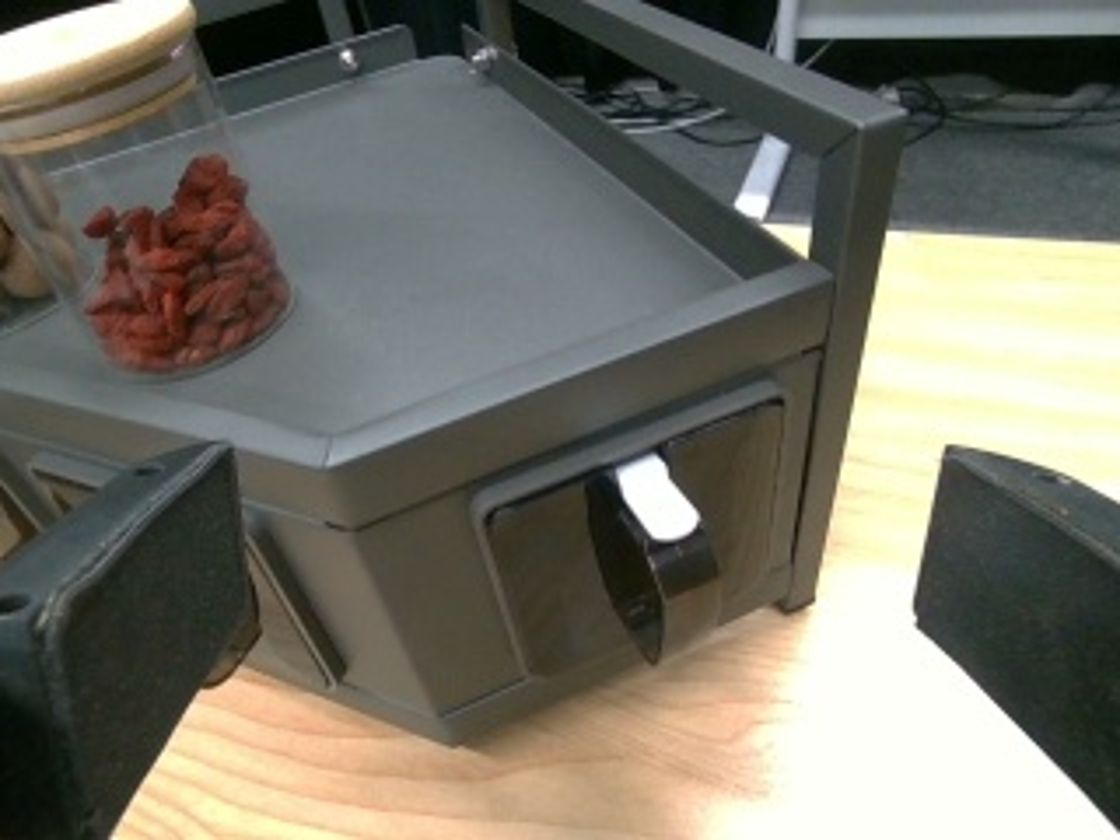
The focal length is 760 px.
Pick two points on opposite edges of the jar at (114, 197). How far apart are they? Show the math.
Physical size ≈ 6.0 cm
Edge pixels: (17, 231), (239, 154)
Apparent size = √((239 − 17)² + (231 − 154)²) = 235 px
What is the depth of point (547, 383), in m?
0.165
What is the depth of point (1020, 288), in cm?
38.3
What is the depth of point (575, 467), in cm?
17.9
